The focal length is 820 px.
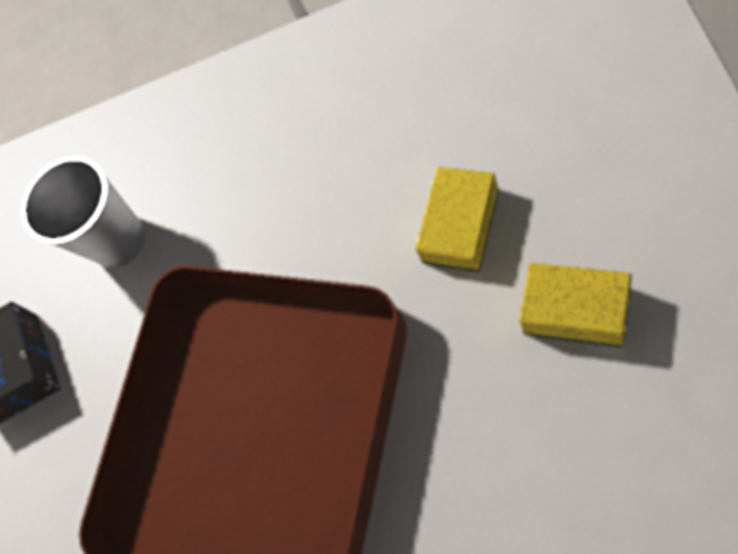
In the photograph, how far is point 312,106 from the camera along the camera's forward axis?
0.883 metres

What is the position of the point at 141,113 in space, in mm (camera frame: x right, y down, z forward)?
(-257, -183, 942)

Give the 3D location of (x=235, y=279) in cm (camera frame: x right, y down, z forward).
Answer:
(-13.0, 0.3, 80.3)

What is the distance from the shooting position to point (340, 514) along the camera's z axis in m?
0.709

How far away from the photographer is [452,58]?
85.8 centimetres

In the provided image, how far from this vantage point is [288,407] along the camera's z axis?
759mm

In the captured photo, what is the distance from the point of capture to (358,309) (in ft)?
2.551

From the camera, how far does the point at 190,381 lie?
31.35 inches

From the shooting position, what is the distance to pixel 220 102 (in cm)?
91.8

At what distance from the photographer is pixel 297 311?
0.794 meters

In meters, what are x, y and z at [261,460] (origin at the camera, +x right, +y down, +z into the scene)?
(-0.099, 0.168, 0.747)

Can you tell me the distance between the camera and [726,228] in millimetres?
716
